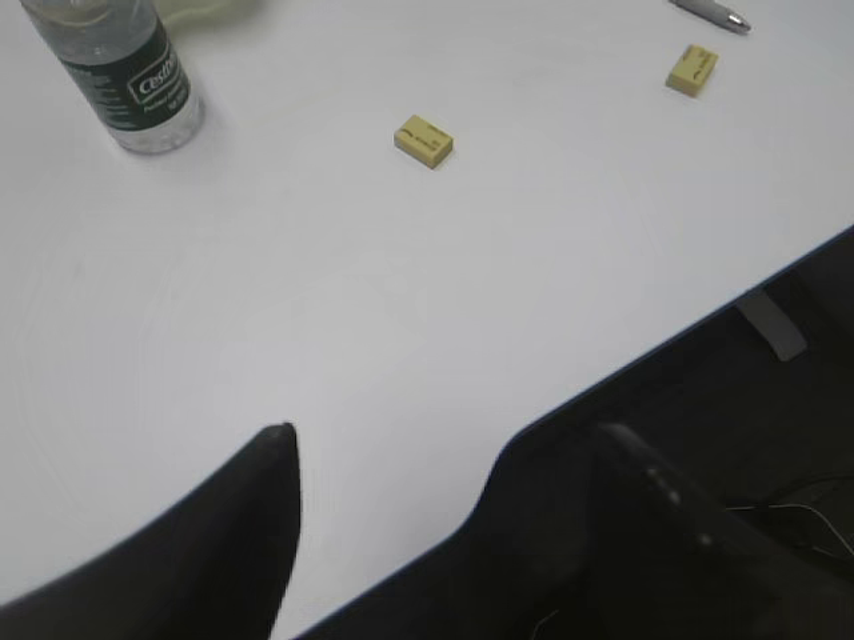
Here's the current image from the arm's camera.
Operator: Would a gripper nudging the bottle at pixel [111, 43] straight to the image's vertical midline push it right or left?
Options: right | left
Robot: right
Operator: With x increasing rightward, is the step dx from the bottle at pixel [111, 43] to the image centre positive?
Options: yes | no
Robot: yes
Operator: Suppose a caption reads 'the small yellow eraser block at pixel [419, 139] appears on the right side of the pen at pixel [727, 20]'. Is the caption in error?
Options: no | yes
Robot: yes
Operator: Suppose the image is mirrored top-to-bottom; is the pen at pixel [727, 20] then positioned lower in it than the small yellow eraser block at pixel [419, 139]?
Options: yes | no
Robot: yes
